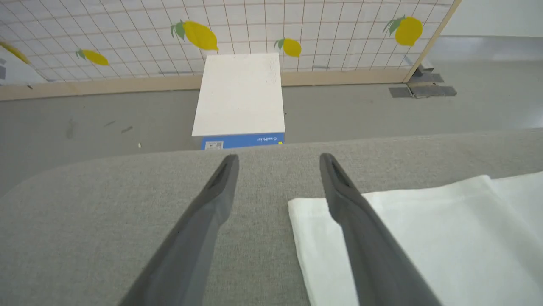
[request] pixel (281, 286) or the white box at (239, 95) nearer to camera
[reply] pixel (281, 286)
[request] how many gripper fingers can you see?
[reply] there are two gripper fingers in view.
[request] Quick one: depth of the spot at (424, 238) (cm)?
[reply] 16.9
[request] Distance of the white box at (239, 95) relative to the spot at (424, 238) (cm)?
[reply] 49.2
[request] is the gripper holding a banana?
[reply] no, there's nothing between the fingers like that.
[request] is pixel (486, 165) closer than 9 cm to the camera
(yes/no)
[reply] No
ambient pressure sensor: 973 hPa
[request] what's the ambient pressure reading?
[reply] the ambient pressure sensor reads 973 hPa.
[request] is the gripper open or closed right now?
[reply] it's open
